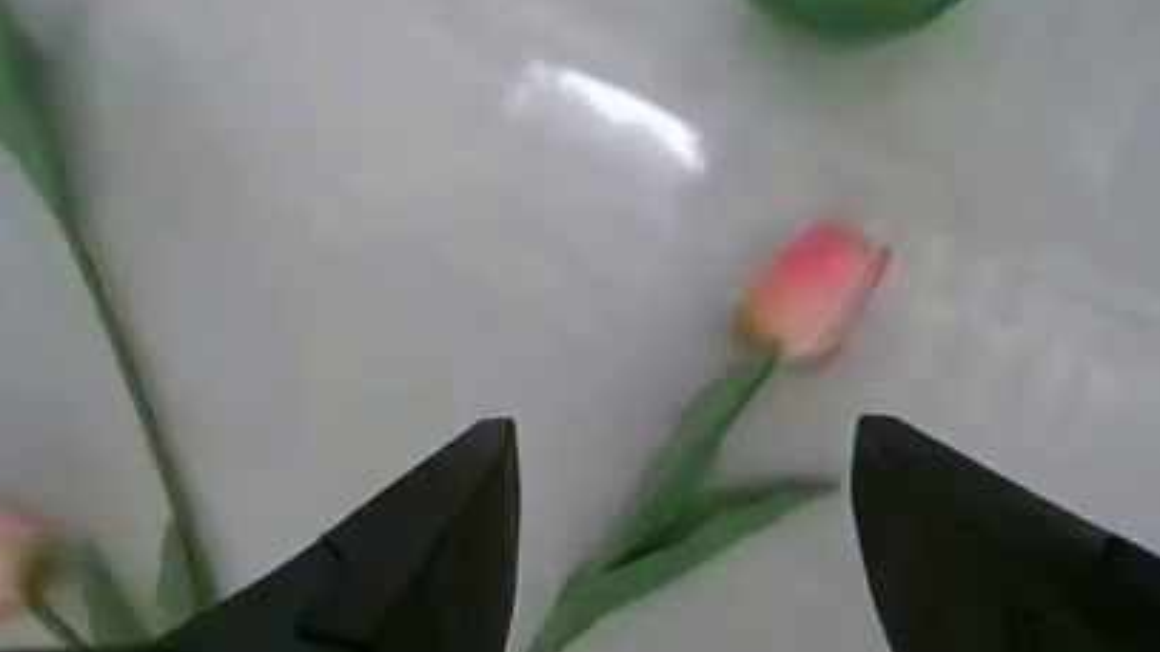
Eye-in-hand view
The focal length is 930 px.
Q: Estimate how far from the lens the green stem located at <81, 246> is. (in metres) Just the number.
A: 0.312
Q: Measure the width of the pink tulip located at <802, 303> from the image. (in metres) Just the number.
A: 0.029
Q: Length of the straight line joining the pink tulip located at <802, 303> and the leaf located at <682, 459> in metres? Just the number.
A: 0.061
